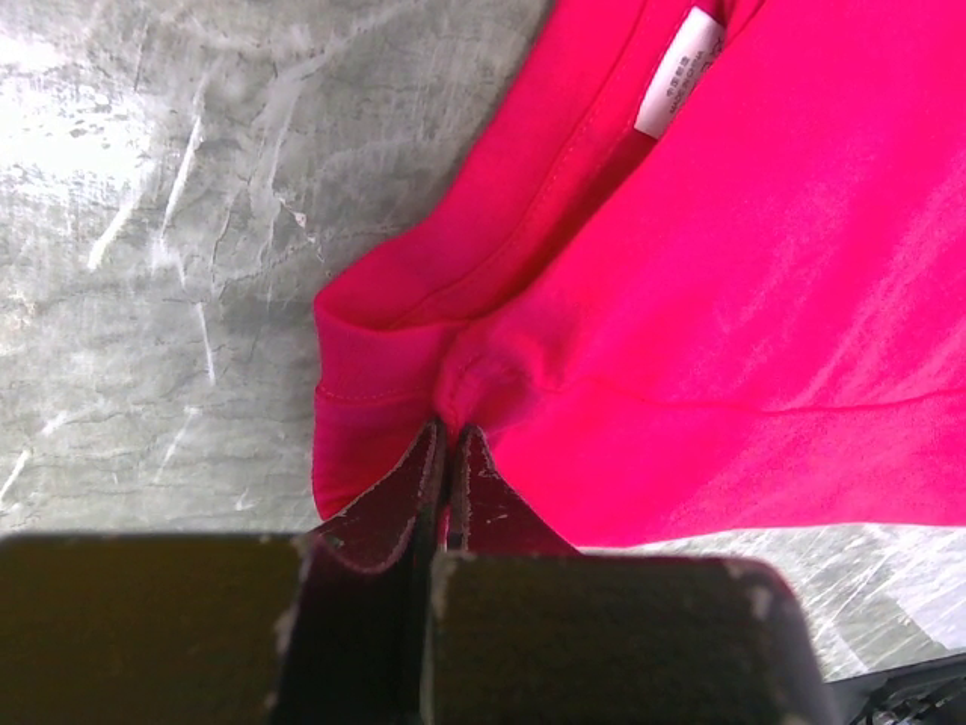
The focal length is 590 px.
**Question:** you're the gripper. is the pink cloth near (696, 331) less than 40 millimeters from your fingertips?
**Answer:** No.

**Question:** How far forward must the end effector still travel before its fingertips draw level with the white label?
**Answer:** Approx. 45 millimeters.

**Question:** The white label sideways from the fingers: how far?
**Answer:** Right by 49 millimeters.

